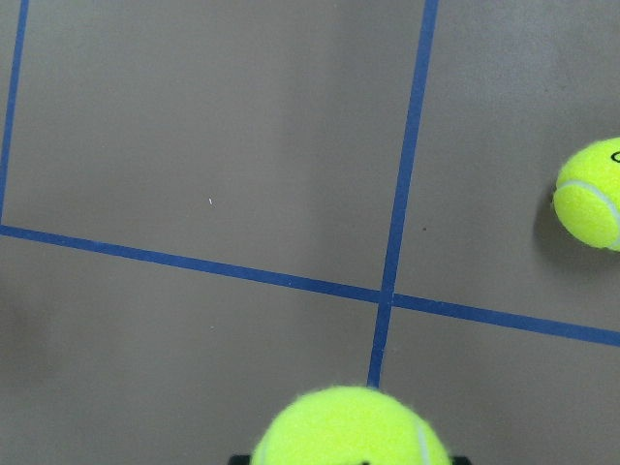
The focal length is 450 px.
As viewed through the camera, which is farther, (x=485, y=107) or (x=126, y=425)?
(x=126, y=425)

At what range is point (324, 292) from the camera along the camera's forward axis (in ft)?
1.178

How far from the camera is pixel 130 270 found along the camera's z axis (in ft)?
1.333

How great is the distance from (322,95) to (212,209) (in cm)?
13.3

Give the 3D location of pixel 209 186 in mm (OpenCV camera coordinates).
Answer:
(-87, -38, 387)

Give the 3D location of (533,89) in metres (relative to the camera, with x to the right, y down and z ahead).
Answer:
(0.161, -0.102, 0.322)

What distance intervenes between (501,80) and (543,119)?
42 millimetres

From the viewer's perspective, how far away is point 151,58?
15.97 inches

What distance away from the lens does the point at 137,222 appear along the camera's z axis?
405 millimetres

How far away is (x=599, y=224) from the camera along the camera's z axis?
0.261 meters

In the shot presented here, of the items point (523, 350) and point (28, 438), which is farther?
point (28, 438)

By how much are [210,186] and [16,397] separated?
0.289 meters

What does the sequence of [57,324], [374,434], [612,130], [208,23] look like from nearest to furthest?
1. [374,434]
2. [612,130]
3. [208,23]
4. [57,324]

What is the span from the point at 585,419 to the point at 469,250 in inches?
5.48

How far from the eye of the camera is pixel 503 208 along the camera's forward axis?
1.067 ft

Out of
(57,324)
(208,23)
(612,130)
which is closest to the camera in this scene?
(612,130)

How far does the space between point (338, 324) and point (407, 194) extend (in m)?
0.115

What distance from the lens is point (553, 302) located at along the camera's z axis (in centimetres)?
31.5

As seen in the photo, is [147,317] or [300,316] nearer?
[300,316]

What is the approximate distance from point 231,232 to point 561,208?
9.74 inches

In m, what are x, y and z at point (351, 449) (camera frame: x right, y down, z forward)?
(0.011, 0.057, 0.117)

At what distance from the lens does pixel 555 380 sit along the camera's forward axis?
313 mm

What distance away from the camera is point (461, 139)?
0.334 m
